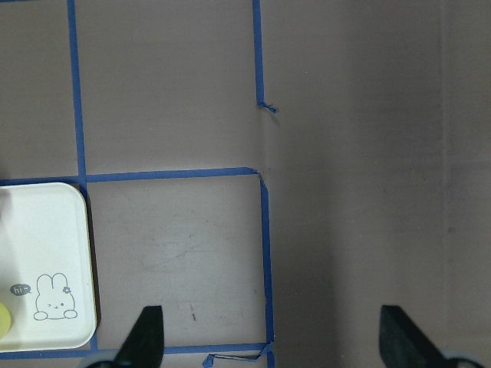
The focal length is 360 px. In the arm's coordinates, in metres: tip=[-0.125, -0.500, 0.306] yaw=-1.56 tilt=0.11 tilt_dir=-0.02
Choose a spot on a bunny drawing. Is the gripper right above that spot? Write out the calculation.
Bunny drawing: pixel (55, 302)
Where the gripper would land: (258, 227)
Gap right in the image ≈ -0.275 m
Gap up in the image ≈ -0.097 m
Image right, in the arm's axes = (cos(yaw), sin(yaw)) = (cos(-1.56), sin(-1.56)) = (0.011, -1.000)
Image up, in the arm's axes = (-sin(yaw), cos(yaw)) = (1.000, 0.011)
Move = gap right × image right + gap up × image up = -0.275 × (0.011, -1.000) + (-0.097) × (1.000, 0.011) = (-0.100, 0.274) m
Goal = tip + move = (-0.125, -0.500) + (-0.100, 0.274) = (-0.225, -0.226) m
Length of the move = √((-0.100)² + 0.274²) = 0.292 m
Lined up (within 0.02 m)? 0.292 ≥ 0.02, so no
